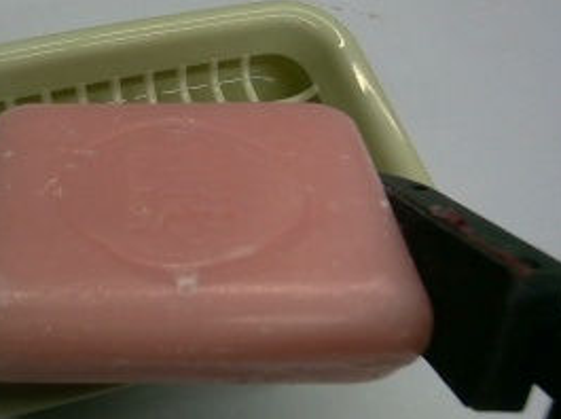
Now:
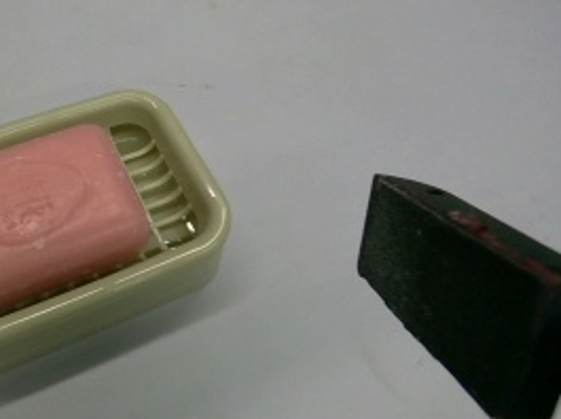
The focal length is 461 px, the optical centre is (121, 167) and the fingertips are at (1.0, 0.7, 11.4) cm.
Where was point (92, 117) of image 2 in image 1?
[231, 36]
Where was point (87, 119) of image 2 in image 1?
[225, 39]
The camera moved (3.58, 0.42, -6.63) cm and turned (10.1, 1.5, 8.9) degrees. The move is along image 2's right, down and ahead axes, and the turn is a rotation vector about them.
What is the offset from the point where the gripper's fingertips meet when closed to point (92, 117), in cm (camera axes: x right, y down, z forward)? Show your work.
Same point in image 1: (231, 36)
Lens distortion: small
Without the rotation = (231, 36) rotated by (-10.1, -1.5, -8.9) degrees = (200, 107)
Parallax in x = 200 - 92 = 108 px
Pixels from centre = 200 - 121 = 79 px
Depth = (focal length * move right - pixels from centre * move ahead) / parallax = (461 * 3.58 - 79 * (-6.63)) / 108 = (1650.38 - (-523.77)) / 108 = 2174.15 / 108 = 20.1 cm
Right of the camera = (x - centre x) * depth / focal length = (92 - 121) * 20.1 / 461 = -1.3 cm
Down from the camera = (y - centre y) * depth / focal length = (117 - 167) * 20.1 / 461 = -2.2 cm
Offset = (right, down, depth) - fingertips = (-1.3, -2.2, 20.1) - (1.0, 0.7, 11.4) = (-2.3, -2.9, 8.7) cm
Between the fingers? no
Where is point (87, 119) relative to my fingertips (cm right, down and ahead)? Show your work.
Same point in image 1: (225, 39)
Lens distortion: small
Without the rotation = (225, 39) rotated by (-10.1, -1.5, -8.9) degrees = (195, 111)
Parallax in x = 195 - 87 = 108 px
Pixels from centre = 195 - 121 = 74 px
Depth = (focal length * move right - pixels from centre * move ahead) / parallax = (461 * 3.58 - 74 * (-6.63)) / 108 = (1650.38 - (-490.62)) / 108 = 2141 / 108 = 19.8 cm
Right of the camera = (x - centre x) * depth / focal length = (87 - 121) * 19.8 / 461 = -1.5 cm
Down from the camera = (y - centre y) * depth / focal length = (119 - 167) * 19.8 / 461 = -2.1 cm
Offset = (right, down, depth) - fingertips = (-1.5, -2.1, 19.8) - (1.0, 0.7, 11.4) = (-2.5, -2.8, 8.4) cm
Between the fingers? no
